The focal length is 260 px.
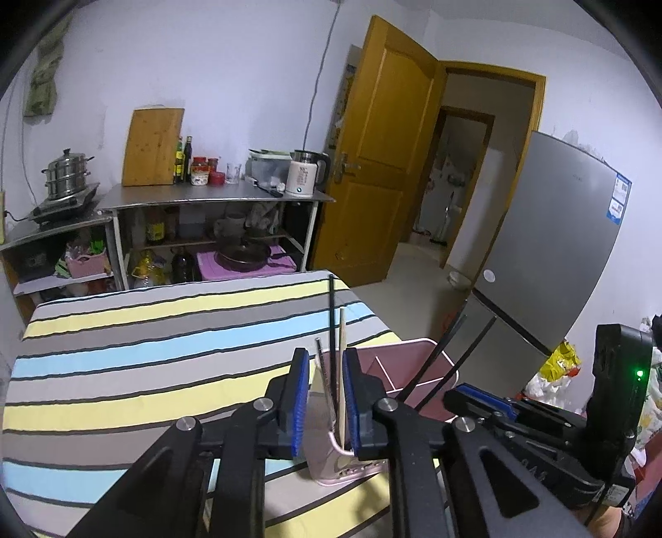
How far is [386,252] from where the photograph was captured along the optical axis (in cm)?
203.7

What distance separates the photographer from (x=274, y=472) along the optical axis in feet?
0.76

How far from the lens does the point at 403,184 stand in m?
1.70

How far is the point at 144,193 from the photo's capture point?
2.945 feet

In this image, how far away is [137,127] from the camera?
33.29 inches

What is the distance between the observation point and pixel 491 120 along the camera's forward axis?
6.236 feet

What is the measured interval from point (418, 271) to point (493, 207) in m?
1.14

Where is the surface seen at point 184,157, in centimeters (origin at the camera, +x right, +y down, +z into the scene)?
(-78.4, -72.0, 109.0)

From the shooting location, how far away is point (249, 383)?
0.33m

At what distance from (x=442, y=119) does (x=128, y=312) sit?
3.63m

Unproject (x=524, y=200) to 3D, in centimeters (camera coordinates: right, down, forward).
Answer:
(76.6, -34.9, 72.8)

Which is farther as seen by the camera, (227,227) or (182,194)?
(227,227)

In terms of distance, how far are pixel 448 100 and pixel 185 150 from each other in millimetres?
2985

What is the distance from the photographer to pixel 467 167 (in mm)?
2980

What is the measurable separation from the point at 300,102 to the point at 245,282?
4.573ft

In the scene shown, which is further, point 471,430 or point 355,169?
point 355,169

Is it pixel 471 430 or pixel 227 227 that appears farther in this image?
pixel 227 227
